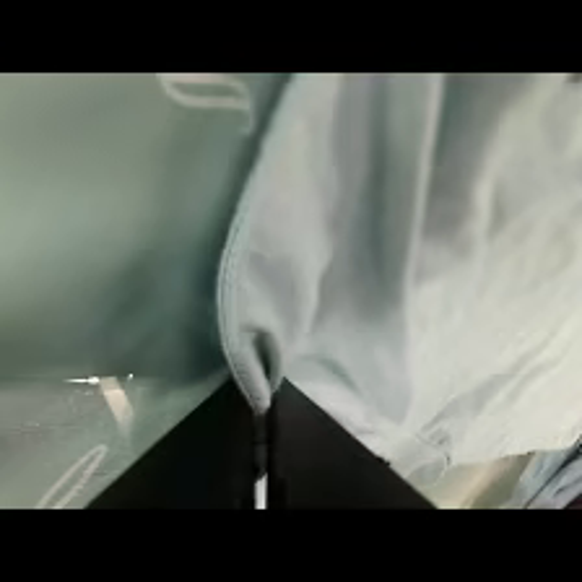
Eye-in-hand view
The surface at (100, 196) is at a depth of 11.8 cm.
The surface at (203, 157) has a depth from the camera of 12.7 cm.
The distance of the surface at (76, 287) from the surface at (196, 89) is about 4.6 cm.
By my estimate, the surface at (196, 89) is 11.7 cm from the camera.
The camera is separated from the surface at (35, 118) by 10.2 cm.
The vector from the surface at (203, 157) to the surface at (100, 196) has a length of 2.3 cm.
Taking depth into account, the surface at (94, 128) and the surface at (45, 336) are 4.5 cm apart.
The image puts the surface at (45, 336) at a depth of 12.8 cm.
